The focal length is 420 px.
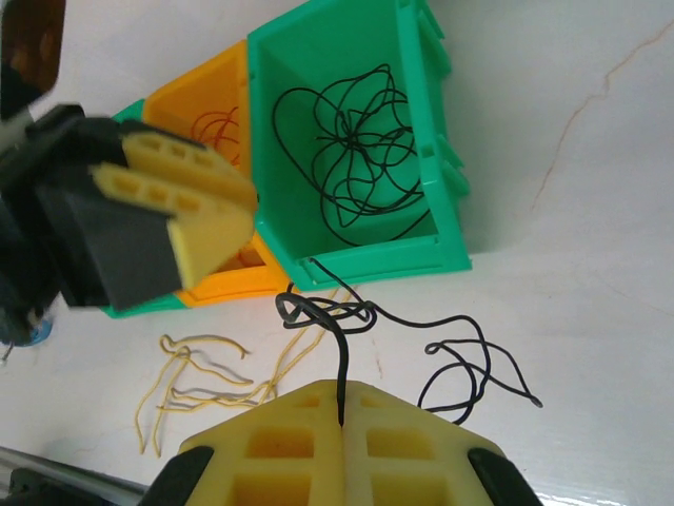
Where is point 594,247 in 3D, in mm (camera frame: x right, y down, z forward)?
(146, -3, 230)

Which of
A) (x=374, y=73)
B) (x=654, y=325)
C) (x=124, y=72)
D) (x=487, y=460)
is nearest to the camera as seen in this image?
(x=487, y=460)

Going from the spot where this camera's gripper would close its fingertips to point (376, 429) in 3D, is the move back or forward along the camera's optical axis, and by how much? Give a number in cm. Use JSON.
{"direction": "back", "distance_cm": 2.3}

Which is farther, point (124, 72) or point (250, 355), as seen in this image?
point (124, 72)

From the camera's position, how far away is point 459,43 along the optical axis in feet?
0.947

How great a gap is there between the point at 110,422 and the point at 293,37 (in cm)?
43.3

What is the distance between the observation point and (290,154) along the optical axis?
0.292 metres

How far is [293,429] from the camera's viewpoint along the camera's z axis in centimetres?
7.1

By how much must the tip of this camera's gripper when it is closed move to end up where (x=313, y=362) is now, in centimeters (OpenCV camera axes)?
(-1.8, 5.1, 22.6)

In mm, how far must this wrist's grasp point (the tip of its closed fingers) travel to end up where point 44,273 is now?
136

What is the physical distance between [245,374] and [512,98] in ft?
0.965

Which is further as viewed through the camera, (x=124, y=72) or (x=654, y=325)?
(x=124, y=72)

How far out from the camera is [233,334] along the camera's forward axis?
1.212 ft

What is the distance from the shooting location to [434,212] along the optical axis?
0.708 feet

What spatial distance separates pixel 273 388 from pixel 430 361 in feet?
0.447

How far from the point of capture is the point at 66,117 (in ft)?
0.626

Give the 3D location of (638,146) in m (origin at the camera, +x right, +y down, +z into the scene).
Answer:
(0.167, -0.059, 0.225)

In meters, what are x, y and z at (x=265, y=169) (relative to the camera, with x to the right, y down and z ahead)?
(-0.044, -0.054, 0.267)

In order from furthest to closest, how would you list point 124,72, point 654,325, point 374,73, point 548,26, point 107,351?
1. point 124,72
2. point 107,351
3. point 374,73
4. point 548,26
5. point 654,325

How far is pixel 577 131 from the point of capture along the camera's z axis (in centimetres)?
24.2

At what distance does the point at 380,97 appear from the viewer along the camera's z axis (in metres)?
0.310

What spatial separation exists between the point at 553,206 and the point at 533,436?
0.135 meters

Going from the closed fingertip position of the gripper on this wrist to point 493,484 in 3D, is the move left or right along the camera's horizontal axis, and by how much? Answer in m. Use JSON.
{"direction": "right", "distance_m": 0.020}

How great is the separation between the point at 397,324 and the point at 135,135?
0.197 meters

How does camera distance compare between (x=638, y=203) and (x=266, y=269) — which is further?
(x=266, y=269)

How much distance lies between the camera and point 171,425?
399 millimetres

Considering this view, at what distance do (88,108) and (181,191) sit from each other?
20.28 inches
